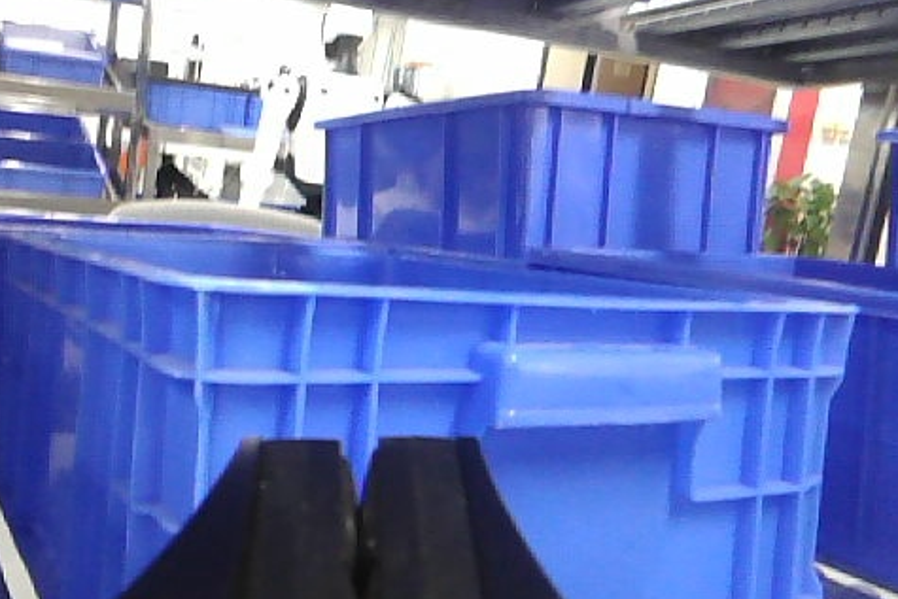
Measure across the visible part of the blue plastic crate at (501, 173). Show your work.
Real size ≈ 51.2 cm
Edges: (328, 173), (764, 173)
Size in pixels = 764 - 328 = 436 px
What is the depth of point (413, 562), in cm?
9.0
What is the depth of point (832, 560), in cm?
57.9
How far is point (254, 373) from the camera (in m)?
0.293
